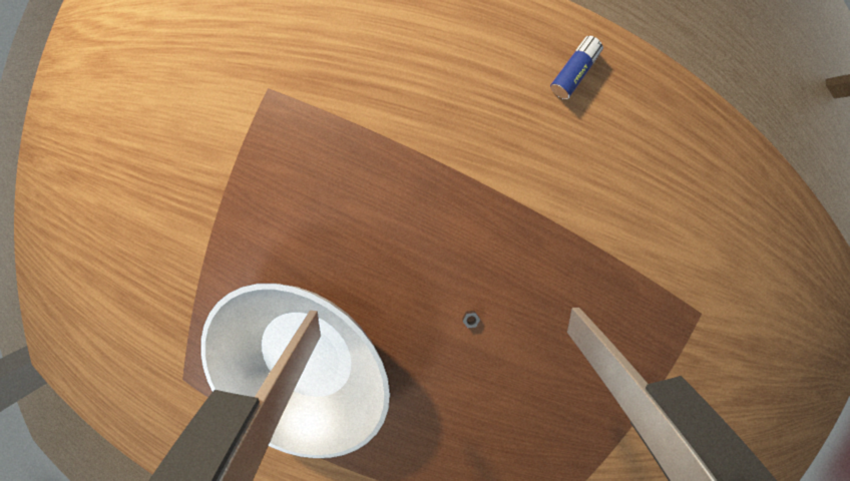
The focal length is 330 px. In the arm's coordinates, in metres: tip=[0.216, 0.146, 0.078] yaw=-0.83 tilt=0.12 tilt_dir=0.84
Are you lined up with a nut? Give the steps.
Nut: pixel (474, 322)
Where the gripper would land: (438, 272)
Gap right in the image ≈ 0.023 m
Gap up in the image ≈ -0.033 m
Image right, in the arm's axes = (cos(yaw), sin(yaw)) = (cos(-0.83), sin(-0.83)) = (0.675, -0.738)
Image up, in the arm's axes = (-sin(yaw), cos(yaw)) = (0.738, 0.675)
Move = gap right · image right + gap up · image up = 0.023 · (0.675, -0.738) + (-0.033) · (0.738, 0.675) = (-0.009, -0.039) m
Target = tip + move = (0.216, 0.146) + (-0.009, -0.039) = (0.207, 0.107) m
Distance to move = √((-0.009)² + (-0.039)²) = 0.040 m
Lined up (within 0.02 m)? 0.040 ≥ 0.02, so no
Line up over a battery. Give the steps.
Battery: pixel (576, 67)
Where the gripper would land: (438, 272)
Gap right in the image ≈ 0.086 m
Gap up in the image ≈ 0.130 m
Image right, in the arm's axes = (cos(yaw), sin(yaw)) = (cos(-0.83), sin(-0.83)) = (0.675, -0.738)
Image up, in the arm's axes = (-sin(yaw), cos(yaw)) = (0.738, 0.675)
Move = gap right · image right + gap up · image up = 0.086 · (0.675, -0.738) + 0.130 · (0.738, 0.675) = (0.154, 0.024) m
Target = tip + move = (0.216, 0.146) + (0.154, 0.024) = (0.370, 0.170) m
Distance to move = √(0.154² + 0.024²) = 0.156 m
Lined up to begin with (within 0.02 m)? 0.156 ≥ 0.02, so no
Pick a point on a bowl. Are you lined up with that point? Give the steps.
Bowl: pixel (329, 383)
Where the gripper would land: (438, 272)
Gap right in the image ≈ -0.076 m
Gap up in the image ≈ -0.081 m
Image right, in the arm's axes = (cos(yaw), sin(yaw)) = (cos(-0.83), sin(-0.83)) = (0.675, -0.738)
Image up, in the arm's axes = (-sin(yaw), cos(yaw)) = (0.738, 0.675)
Move = gap right · image right + gap up · image up = -0.076 · (0.675, -0.738) + (-0.081) · (0.738, 0.675) = (-0.111, 0.001) m
Target = tip + move = (0.216, 0.146) + (-0.111, 0.001) = (0.105, 0.147) m
Distance to move = √((-0.111)² + 0.001²) = 0.111 m
Lined up (within 0.02 m)? 0.111 ≥ 0.02, so no
